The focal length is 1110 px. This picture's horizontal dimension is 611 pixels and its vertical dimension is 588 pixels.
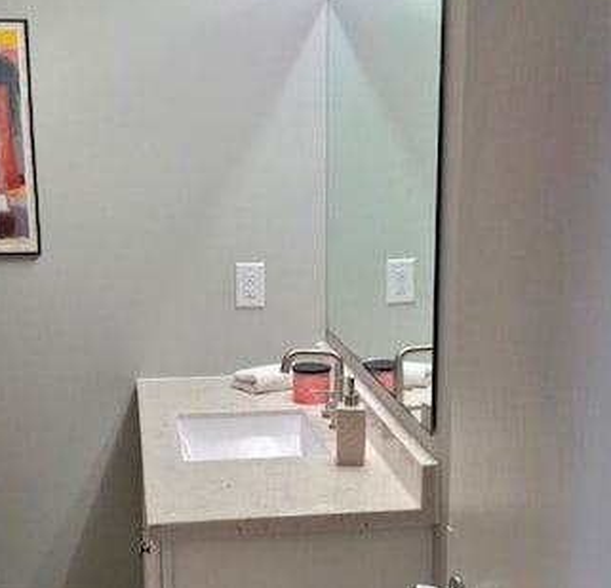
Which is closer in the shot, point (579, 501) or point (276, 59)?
point (579, 501)

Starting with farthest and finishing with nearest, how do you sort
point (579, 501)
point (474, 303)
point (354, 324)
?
point (354, 324)
point (474, 303)
point (579, 501)

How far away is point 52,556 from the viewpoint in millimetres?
3212

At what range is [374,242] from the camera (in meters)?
2.61

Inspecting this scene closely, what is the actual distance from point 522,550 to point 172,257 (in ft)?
6.76

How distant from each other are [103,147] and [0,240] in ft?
1.24

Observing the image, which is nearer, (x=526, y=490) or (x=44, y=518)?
(x=526, y=490)

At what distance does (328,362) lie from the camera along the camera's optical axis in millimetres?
2986

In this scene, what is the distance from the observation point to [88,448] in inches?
125

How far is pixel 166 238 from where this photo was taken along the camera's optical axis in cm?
312

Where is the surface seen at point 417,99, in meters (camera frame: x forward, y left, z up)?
(2.25, -0.22, 0.38)

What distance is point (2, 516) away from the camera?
318 centimetres

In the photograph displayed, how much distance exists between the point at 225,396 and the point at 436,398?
38.7 inches

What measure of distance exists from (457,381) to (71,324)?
6.16ft

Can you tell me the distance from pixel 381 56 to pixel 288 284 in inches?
34.0

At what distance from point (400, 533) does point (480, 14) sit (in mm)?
1112

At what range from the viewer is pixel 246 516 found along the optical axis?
6.76 ft

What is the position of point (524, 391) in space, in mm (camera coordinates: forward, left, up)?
(1202, -236, -105)

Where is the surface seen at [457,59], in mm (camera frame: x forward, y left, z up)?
(2007, -267, 408)

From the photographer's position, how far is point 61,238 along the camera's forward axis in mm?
3081

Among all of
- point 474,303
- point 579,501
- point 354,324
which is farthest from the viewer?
point 354,324

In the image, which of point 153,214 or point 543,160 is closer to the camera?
point 543,160

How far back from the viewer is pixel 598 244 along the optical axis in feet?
3.34
